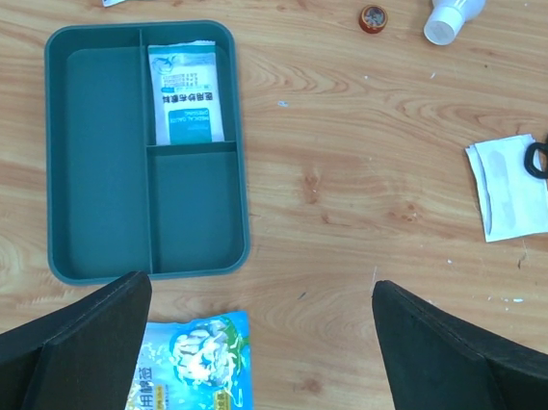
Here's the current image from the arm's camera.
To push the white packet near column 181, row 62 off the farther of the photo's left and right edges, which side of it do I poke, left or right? Left.
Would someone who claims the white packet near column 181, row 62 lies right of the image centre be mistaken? Yes.
